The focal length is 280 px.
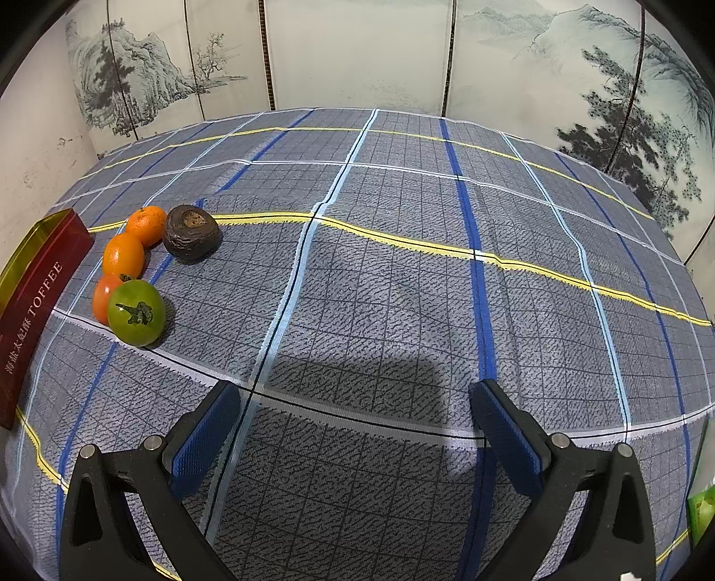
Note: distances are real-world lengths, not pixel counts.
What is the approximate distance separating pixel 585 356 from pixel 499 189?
17.0 cm

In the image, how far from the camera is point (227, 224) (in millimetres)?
178

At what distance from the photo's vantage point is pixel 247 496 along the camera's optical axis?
83 millimetres

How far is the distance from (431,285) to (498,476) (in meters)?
0.102

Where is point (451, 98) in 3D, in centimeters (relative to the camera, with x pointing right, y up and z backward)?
(25.2, 53.9, -54.0)

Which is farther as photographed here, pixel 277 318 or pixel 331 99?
pixel 331 99

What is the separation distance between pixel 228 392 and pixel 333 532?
0.224 feet

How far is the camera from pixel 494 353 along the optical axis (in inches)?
4.65

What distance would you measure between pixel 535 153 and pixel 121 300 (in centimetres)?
48.7

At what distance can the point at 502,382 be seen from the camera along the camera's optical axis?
0.358 ft

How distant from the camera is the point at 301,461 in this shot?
93 mm

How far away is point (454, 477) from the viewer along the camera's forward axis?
0.284 ft

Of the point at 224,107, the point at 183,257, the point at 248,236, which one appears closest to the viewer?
the point at 183,257

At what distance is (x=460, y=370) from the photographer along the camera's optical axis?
0.374ft

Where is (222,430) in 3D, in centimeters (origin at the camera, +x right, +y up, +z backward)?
(-4.9, -4.7, -8.5)

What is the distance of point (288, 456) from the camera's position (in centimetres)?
9.5

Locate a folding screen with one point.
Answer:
(358,54)

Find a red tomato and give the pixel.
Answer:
[103,297]

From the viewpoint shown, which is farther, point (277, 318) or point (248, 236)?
point (248, 236)

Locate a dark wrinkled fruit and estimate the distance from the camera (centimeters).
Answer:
(191, 231), 14.6 centimeters

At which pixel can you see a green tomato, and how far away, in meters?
[136, 313], 0.104 meters
